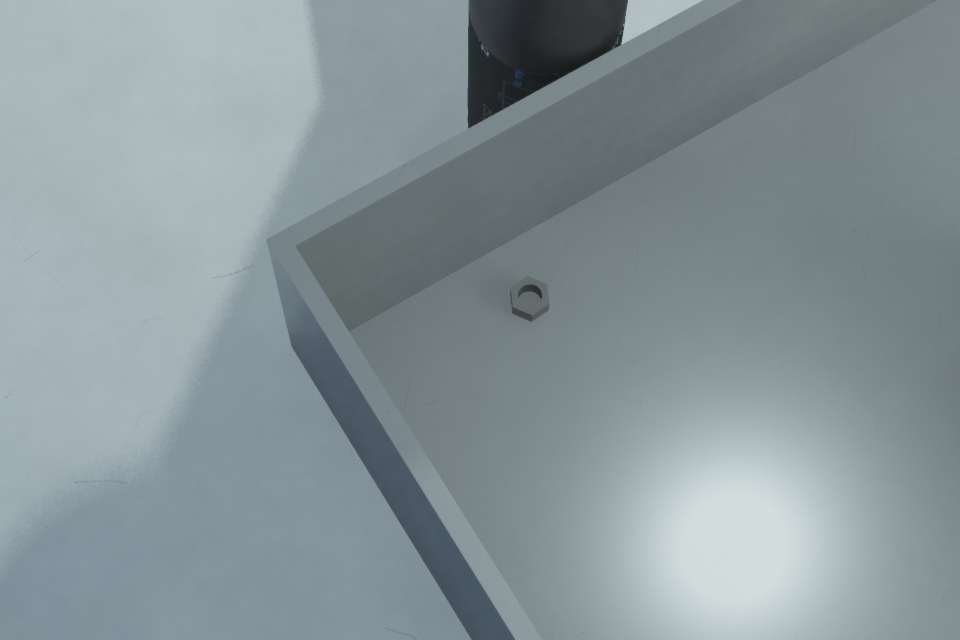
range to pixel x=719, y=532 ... 83 cm
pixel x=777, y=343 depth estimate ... 86 cm
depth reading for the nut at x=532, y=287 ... 87 cm
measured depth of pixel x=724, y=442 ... 85 cm
